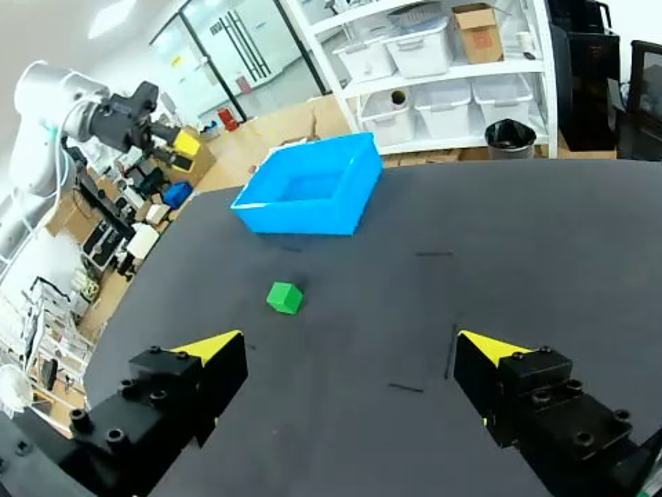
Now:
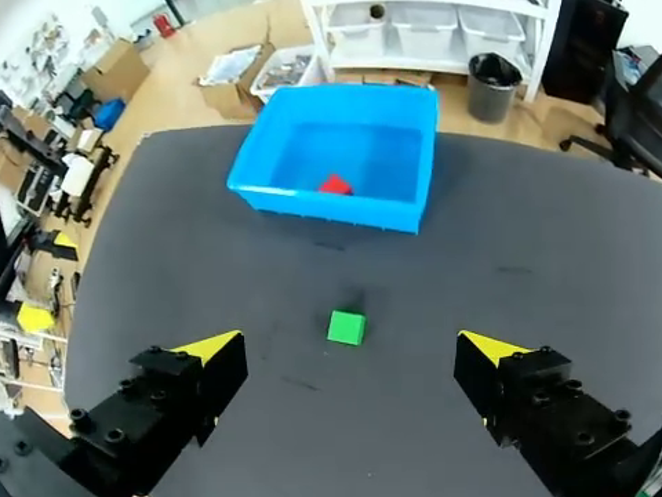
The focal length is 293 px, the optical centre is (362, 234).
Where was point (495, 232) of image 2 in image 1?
[417, 226]
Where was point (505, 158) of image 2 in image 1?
[439, 173]
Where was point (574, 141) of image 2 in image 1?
hidden
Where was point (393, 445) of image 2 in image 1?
[299, 402]
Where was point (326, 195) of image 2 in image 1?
[280, 203]
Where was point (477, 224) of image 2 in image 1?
[402, 222]
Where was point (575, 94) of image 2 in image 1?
[600, 144]
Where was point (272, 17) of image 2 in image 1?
[323, 113]
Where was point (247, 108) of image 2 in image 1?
hidden
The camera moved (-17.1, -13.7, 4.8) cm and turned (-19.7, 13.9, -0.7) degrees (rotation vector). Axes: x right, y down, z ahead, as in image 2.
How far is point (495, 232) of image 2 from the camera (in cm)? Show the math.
Match in image 1: (417, 226)
Lens distortion: too large to triangulate
Depth by eye ~ 31.0 cm
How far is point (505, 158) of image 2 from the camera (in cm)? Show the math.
Match in image 1: (439, 173)
Lens distortion: too large to triangulate
Depth by eye ~ 34.4 cm
